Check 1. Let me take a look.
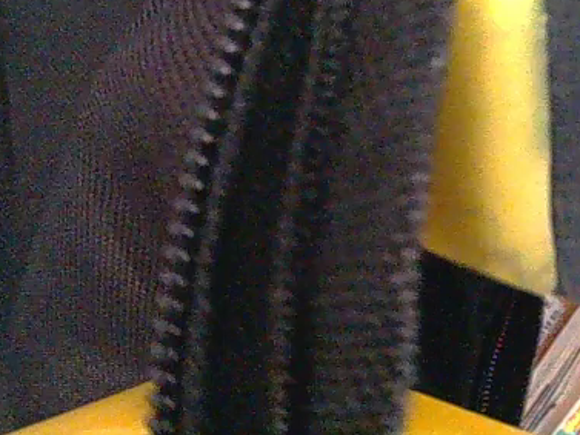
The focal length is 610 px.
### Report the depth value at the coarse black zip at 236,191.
5.6 centimetres

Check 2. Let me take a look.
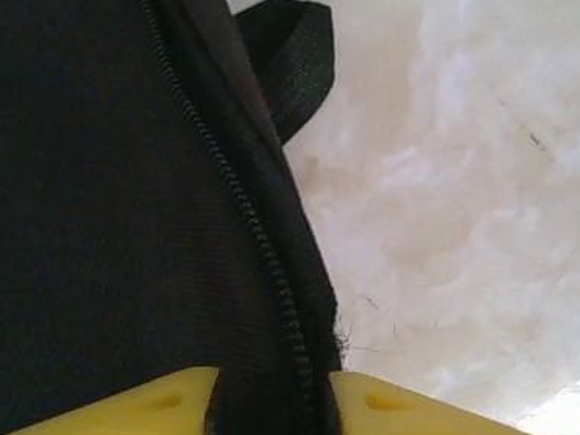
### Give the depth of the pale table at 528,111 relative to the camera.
21.5 centimetres

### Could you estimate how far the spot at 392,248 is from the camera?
21.7 centimetres

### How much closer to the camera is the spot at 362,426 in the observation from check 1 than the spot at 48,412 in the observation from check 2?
12.9 centimetres

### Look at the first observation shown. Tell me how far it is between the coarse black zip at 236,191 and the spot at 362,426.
2.3 centimetres

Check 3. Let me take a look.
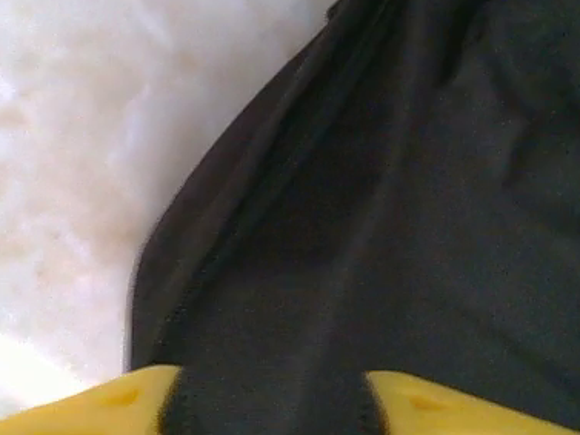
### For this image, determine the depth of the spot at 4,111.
24.9 centimetres

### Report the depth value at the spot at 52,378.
27.5 centimetres

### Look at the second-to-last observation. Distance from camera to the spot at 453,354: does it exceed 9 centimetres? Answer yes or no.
yes

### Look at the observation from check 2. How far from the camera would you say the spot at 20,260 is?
18.5 centimetres

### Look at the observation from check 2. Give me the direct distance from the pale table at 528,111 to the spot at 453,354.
9.0 centimetres

